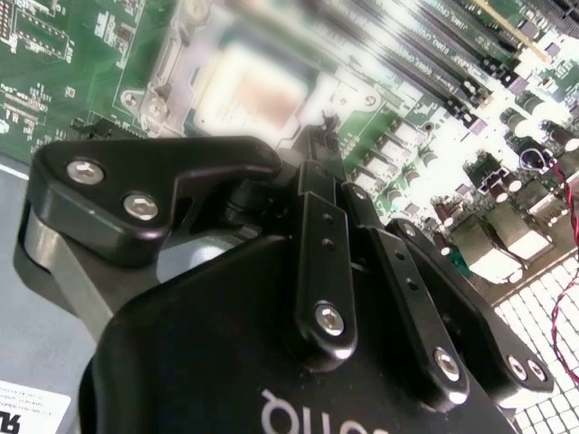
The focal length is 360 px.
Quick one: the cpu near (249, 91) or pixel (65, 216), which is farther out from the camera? The cpu near (249, 91) is the more distant one.
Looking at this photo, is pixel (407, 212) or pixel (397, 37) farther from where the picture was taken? Pixel (407, 212) is the more distant one.
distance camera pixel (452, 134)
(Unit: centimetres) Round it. Roughly 18 cm from the viewpoint.
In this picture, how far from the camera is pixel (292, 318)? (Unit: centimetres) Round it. The camera is 7 cm from pixel (292, 318).
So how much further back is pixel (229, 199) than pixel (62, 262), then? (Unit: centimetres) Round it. Pixel (229, 199) is 4 cm farther back.
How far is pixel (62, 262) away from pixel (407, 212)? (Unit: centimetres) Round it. I'd say 17 cm.
